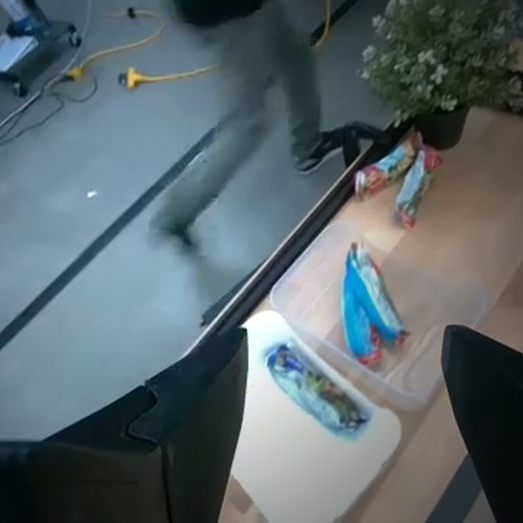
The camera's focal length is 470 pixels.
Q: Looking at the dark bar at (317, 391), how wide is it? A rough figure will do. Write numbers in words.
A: Four centimetres
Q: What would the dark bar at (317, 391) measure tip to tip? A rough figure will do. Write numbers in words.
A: Thirteen centimetres
